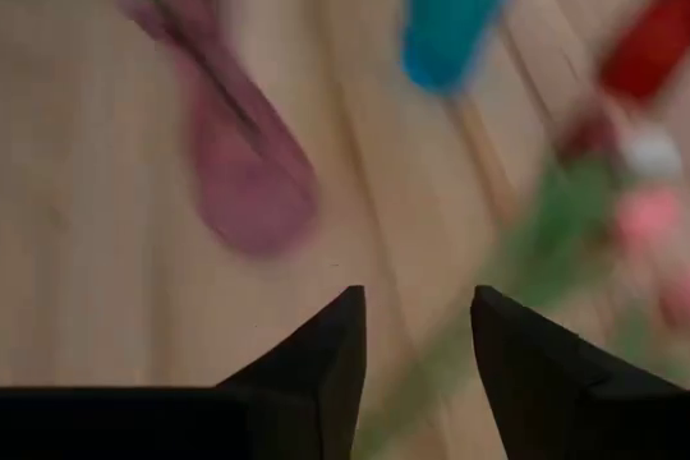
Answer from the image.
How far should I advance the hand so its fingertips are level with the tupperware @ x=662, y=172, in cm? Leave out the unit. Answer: Tupperware not found.
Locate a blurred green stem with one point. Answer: x=533, y=243
